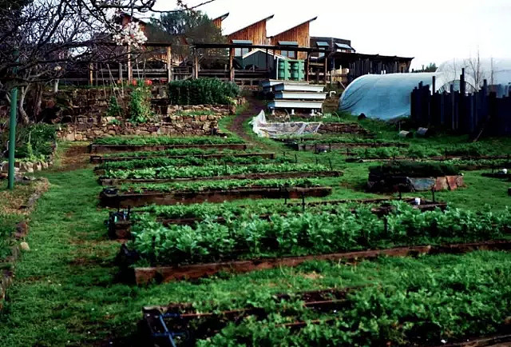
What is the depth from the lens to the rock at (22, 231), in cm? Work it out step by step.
Opposite edges: (24, 221), (18, 239)
Actual span across the view ≈ 26.1 cm
Span in pixels = √((24 − 18)² + (239 − 221)²) = 19 px
Focal length ≈ 570 px
Depth = focal length × actual span ÷ span in pixels = 570 × 26.1 ÷ 19 = 783.0 cm
